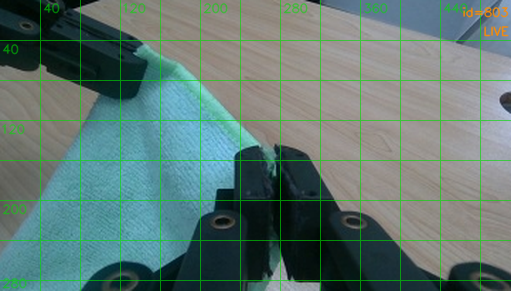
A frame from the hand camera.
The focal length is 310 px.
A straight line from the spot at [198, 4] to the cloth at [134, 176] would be 0.392m long.
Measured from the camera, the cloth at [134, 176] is 0.131m away.
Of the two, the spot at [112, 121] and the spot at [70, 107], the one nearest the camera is the spot at [112, 121].
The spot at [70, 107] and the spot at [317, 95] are 0.235m apart.
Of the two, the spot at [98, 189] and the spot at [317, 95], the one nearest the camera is the spot at [98, 189].
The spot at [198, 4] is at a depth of 0.454m.
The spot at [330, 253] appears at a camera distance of 0.068m.
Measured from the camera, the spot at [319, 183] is 0.081m away.
